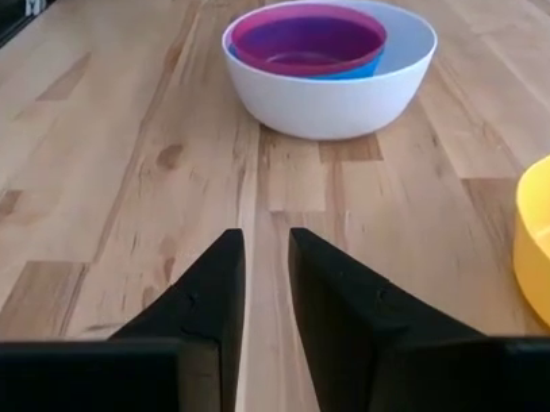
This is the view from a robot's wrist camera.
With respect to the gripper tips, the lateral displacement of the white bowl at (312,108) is 5 cm to the right.
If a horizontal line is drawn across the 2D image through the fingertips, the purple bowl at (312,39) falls above it.
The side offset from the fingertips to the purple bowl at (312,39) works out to 7 cm to the right.
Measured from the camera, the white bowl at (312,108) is 30 cm away.
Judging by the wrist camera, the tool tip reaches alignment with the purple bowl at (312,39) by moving up.
